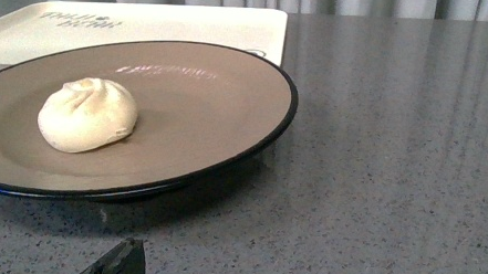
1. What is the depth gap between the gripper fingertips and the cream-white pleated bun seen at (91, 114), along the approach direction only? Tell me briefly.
Looks like 6.4 inches.
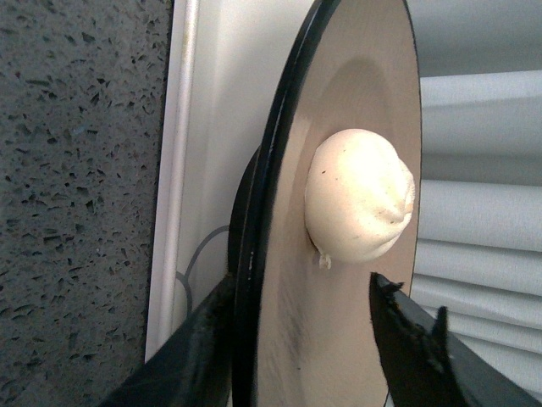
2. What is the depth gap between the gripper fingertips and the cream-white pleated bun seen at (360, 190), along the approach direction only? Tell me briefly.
Looks like 1.5 inches.
